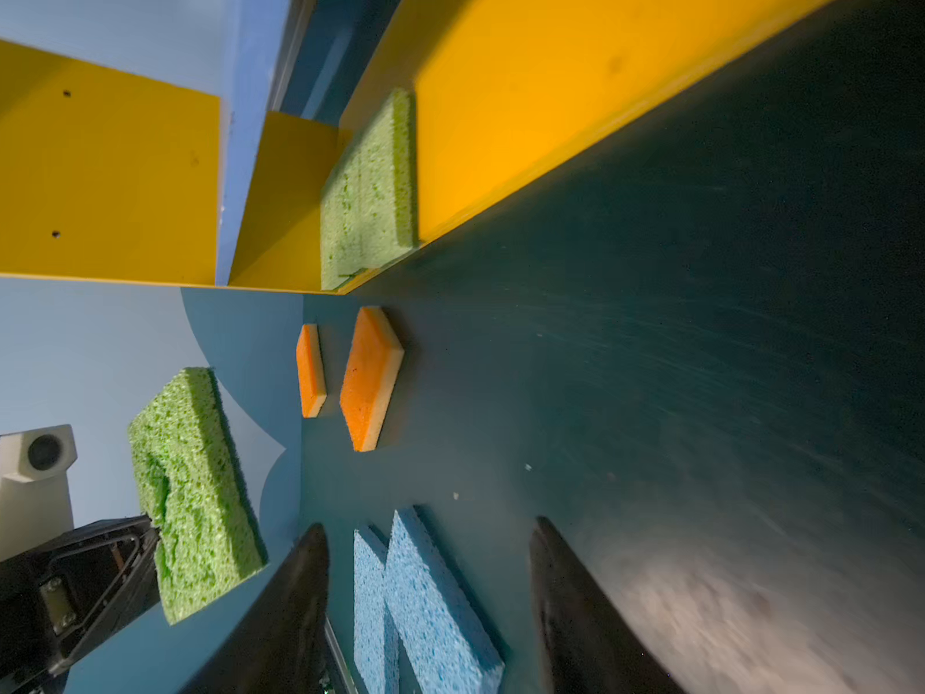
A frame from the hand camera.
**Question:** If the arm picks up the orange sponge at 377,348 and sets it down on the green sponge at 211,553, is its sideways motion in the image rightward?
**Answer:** no

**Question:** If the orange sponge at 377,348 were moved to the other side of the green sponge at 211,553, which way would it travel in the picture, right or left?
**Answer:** left

